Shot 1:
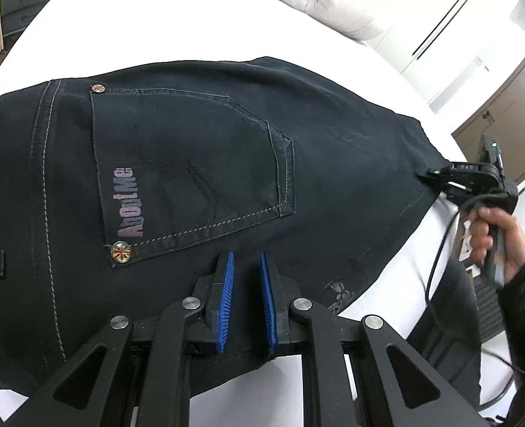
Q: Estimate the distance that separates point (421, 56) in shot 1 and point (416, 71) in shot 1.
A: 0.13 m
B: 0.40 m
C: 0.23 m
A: C
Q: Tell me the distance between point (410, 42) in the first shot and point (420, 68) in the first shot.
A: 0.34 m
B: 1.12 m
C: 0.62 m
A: A
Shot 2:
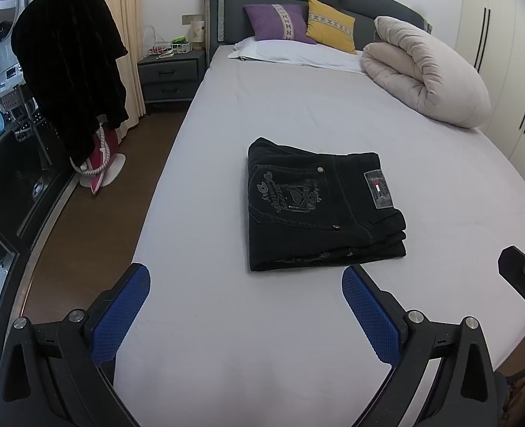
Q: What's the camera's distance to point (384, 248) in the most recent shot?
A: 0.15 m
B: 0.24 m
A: B
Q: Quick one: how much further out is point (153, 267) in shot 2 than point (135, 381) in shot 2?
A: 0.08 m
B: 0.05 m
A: A
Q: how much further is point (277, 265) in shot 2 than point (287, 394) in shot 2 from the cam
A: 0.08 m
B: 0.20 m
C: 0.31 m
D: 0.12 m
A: A
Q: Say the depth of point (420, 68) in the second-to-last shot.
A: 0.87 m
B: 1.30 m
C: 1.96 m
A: C
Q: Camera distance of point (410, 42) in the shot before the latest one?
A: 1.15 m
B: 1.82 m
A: B
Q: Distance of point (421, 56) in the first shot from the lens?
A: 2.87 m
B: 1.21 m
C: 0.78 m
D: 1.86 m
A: D
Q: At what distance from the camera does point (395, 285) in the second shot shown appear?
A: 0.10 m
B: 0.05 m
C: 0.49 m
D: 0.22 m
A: D
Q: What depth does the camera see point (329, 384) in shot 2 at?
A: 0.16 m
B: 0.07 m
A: A
